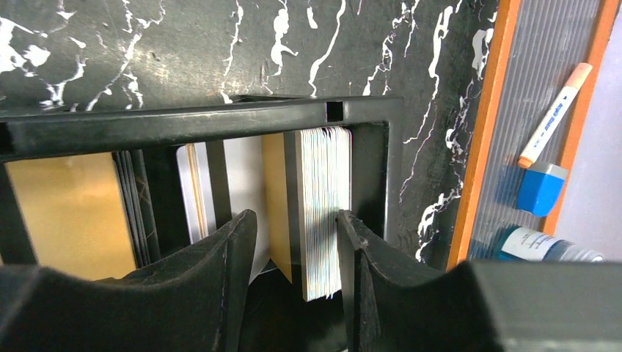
Is the surface at (209, 275) nearer the camera than the surface at (606, 113), or is it the reverse? Answer in JSON.
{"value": "surface at (209, 275)"}

Is the surface at (315, 174) nearer the camera than the surface at (497, 49), or is it the reverse? Answer in JSON.
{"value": "surface at (315, 174)"}

Is the surface at (83, 28) nearer the camera than the surface at (165, 273), or is it the reverse? Answer in JSON.
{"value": "surface at (165, 273)"}

Give the depth of the surface at (300, 153) relative to the camera. Report lengths in centimeters. Answer in JSON.
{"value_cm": 13}

Between the surface at (315, 174) and the surface at (83, 28), how far is it (centimeters)? Answer in JSON.
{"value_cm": 11}

Using depth, how far is the surface at (606, 113) from the surface at (209, 275) (centimeters)? Answer in JSON.
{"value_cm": 50}

Distance between the surface at (300, 153) and the surface at (165, 273) please
Report lengths in centimeters. Answer in JSON.
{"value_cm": 7}

